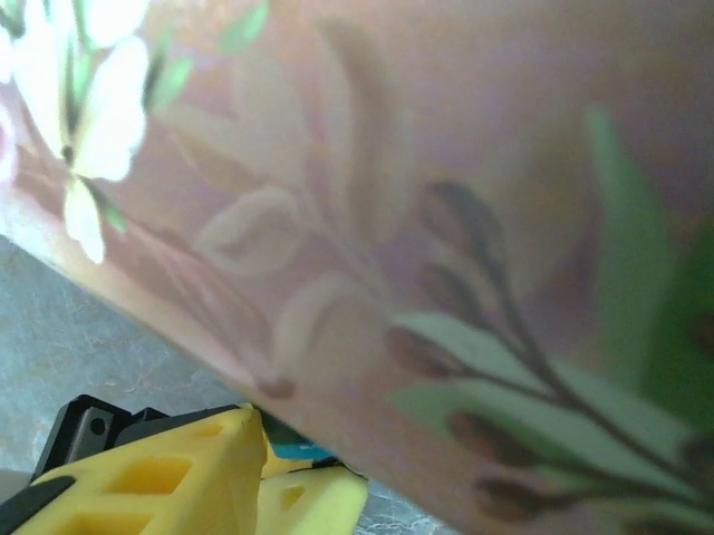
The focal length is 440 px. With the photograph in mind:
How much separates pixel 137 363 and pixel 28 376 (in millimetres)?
186

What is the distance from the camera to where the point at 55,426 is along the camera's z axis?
15.0 cm

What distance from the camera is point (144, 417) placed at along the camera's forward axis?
0.169 meters

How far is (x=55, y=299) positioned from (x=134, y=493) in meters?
0.268

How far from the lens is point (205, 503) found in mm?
62

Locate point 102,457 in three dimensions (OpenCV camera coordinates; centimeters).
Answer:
(-4.2, 3.1, 6.9)

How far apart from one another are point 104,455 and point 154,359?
16.4cm

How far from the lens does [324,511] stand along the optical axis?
0.105 metres

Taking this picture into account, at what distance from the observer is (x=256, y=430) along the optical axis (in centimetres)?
8.7

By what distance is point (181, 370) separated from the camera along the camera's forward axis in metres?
0.208

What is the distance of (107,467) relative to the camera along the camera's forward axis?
0.217ft

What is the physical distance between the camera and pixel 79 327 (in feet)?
0.871

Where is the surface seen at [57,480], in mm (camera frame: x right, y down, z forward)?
(-44, 31, 63)

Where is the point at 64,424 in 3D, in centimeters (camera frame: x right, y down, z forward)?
(-10.3, 5.5, 14.9)

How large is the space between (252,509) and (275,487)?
2.4 cm

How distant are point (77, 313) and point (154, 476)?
0.236 m

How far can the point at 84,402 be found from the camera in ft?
0.515
